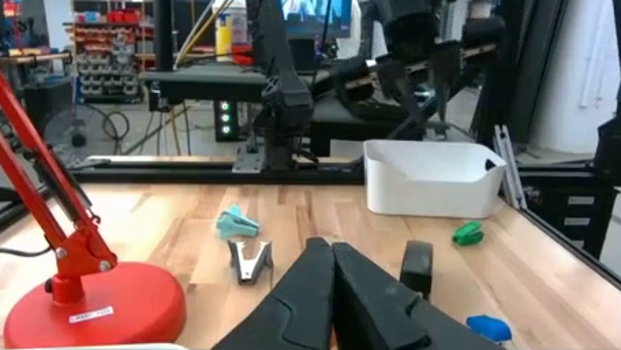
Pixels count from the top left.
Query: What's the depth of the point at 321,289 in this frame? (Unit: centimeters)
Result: 7.9 centimeters from the camera.
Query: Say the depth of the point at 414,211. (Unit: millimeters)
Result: It's 637 millimeters away.
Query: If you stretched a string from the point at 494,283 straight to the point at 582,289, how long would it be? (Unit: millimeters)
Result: It comes to 94 millimeters.
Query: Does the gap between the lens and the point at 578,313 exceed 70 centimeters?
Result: no
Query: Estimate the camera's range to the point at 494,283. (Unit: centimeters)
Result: That's 47.6 centimeters.
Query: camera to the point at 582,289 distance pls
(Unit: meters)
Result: About 0.479 meters.
